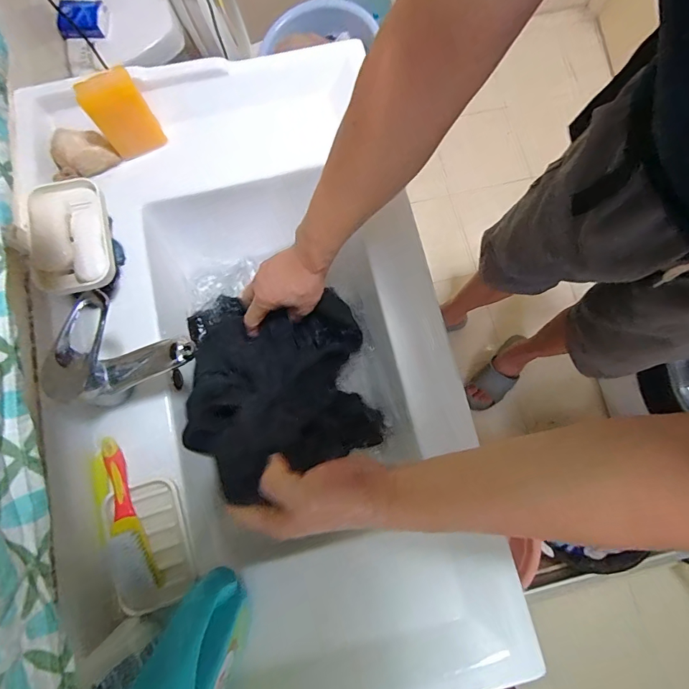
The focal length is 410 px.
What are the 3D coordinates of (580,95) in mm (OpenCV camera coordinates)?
(781, -826, 1354)

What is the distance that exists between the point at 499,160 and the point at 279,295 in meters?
1.28

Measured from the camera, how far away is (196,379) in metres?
0.53

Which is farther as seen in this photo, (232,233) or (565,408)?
(565,408)

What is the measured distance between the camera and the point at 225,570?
1.379 ft

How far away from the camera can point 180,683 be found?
0.32m

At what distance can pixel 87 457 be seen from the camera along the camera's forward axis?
47.6 centimetres

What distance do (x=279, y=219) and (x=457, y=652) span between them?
582mm

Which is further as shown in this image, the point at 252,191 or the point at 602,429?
the point at 252,191

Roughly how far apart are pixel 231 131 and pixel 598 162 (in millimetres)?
505

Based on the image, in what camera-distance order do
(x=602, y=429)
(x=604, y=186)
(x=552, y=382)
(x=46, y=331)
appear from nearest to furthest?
1. (x=602, y=429)
2. (x=46, y=331)
3. (x=604, y=186)
4. (x=552, y=382)

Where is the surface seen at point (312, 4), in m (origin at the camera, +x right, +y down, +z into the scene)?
(-0.083, -0.887, 1.067)

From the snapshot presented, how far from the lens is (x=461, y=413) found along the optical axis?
1.829 ft

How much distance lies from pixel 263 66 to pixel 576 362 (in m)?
0.92

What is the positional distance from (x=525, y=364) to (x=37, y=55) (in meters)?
1.32

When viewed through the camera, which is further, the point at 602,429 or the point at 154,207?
the point at 154,207

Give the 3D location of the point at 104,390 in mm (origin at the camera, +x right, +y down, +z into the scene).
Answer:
(-260, 50, 443)

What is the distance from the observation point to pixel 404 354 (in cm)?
60.8

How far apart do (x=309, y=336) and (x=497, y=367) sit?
849mm

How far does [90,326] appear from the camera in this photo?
0.48 metres

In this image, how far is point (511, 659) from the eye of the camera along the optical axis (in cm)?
42.9

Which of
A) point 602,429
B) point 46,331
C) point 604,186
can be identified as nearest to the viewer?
point 602,429

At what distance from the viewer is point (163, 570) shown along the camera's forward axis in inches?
17.94
